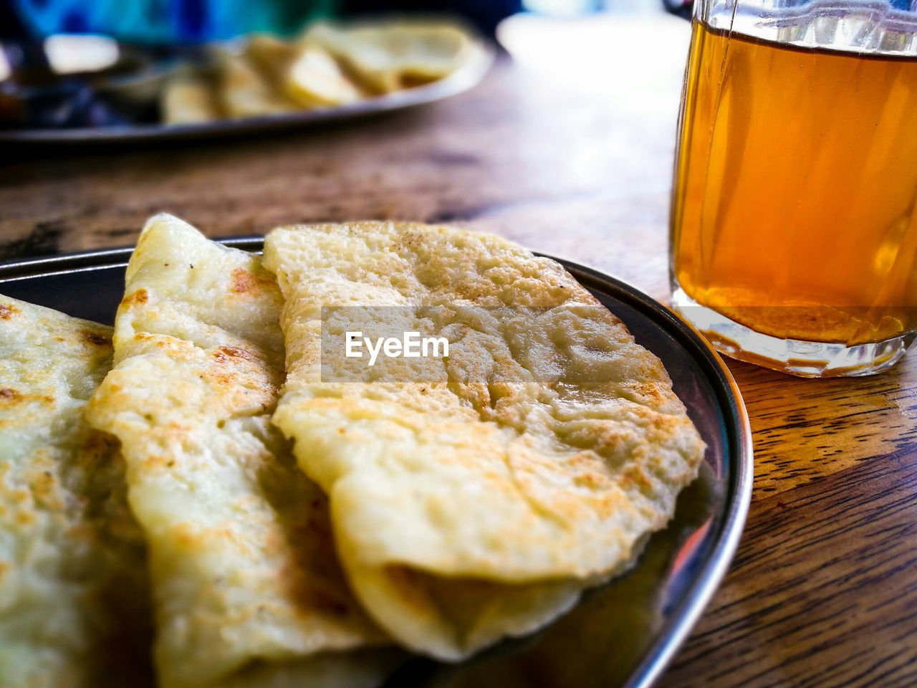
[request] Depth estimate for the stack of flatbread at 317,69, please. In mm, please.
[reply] ~484 mm
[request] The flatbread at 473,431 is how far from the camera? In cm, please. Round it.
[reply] ~23 cm
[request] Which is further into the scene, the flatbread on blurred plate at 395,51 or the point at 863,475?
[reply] The flatbread on blurred plate at 395,51
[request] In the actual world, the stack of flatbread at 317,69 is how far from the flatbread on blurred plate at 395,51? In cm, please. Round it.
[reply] ~7 cm
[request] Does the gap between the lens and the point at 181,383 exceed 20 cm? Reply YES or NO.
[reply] YES
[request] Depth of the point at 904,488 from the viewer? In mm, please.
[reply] ~254 mm
